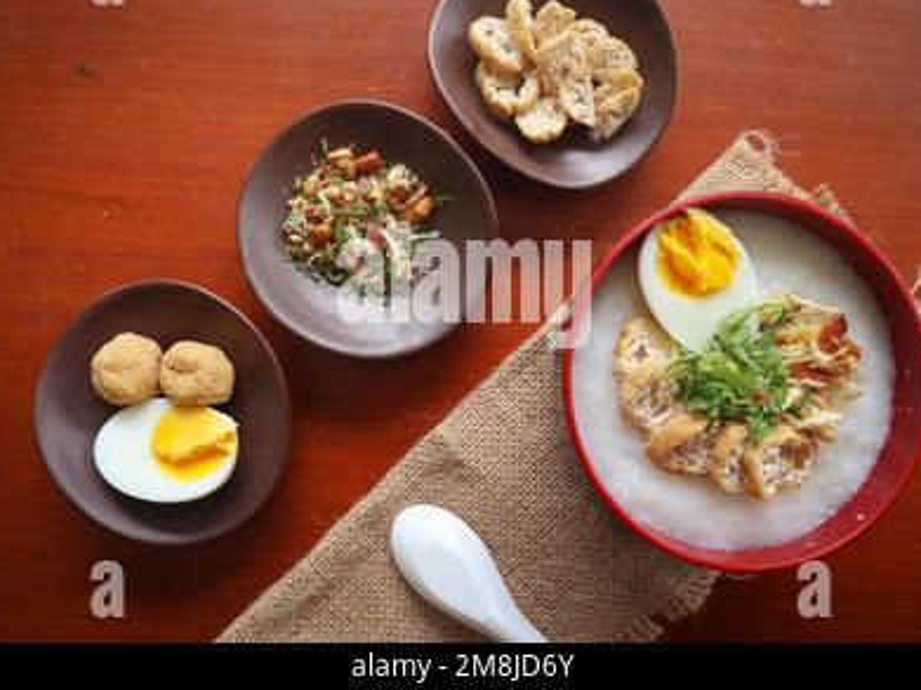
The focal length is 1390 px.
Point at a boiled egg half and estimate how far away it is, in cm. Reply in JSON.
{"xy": [166, 450], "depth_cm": 54.4}
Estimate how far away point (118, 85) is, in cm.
58.0
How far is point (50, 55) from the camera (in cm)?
58.3
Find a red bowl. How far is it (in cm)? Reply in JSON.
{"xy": [903, 401], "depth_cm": 53.8}
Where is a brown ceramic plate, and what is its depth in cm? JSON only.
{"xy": [90, 413], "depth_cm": 55.7}
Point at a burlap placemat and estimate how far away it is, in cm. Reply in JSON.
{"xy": [507, 509], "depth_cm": 56.4}
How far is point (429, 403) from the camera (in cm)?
57.1
